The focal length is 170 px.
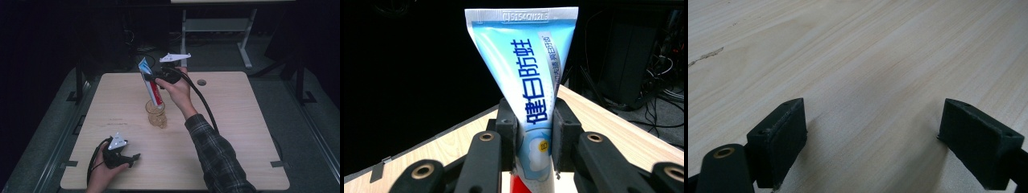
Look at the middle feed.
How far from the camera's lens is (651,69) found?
3.913 feet

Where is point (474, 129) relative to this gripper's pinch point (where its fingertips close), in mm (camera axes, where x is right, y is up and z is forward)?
(-108, -76, 328)

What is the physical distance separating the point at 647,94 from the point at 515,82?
1.505m

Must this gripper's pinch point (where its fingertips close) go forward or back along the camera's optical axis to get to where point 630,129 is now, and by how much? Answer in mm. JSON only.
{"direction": "forward", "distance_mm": 254}

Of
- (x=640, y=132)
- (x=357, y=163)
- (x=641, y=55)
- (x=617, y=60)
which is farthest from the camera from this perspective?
(x=617, y=60)

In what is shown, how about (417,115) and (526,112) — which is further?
(417,115)

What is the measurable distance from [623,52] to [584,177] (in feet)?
4.253

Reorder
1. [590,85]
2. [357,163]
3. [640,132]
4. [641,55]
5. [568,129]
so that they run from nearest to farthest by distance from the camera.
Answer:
[568,129], [640,132], [357,163], [641,55], [590,85]

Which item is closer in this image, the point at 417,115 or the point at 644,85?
the point at 417,115

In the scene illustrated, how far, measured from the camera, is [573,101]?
1.531 feet

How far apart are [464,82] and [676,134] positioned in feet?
4.277

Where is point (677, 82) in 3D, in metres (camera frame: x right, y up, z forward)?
(1.278, 0.109, 1.355)

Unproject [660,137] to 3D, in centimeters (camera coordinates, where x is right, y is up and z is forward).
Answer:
(91.4, -25.8, 107.8)

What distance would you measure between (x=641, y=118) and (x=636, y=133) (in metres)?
1.074

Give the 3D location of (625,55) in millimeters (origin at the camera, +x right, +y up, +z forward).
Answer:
(724, 263, 1127)

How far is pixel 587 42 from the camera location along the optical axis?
1.286 meters

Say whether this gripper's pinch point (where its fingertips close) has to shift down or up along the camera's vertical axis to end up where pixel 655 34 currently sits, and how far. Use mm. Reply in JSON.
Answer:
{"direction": "up", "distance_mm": 345}

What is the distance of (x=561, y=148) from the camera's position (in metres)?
0.076

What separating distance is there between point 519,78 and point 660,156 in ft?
1.191

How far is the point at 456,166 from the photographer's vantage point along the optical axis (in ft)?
0.214

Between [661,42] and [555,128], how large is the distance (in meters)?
1.569

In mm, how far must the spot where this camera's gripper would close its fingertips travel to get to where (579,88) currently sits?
1435

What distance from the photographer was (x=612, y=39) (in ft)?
3.734

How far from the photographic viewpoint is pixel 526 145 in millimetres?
84

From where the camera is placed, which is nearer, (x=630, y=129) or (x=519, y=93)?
(x=519, y=93)

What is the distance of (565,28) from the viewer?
0.091m

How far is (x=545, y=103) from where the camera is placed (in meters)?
0.083
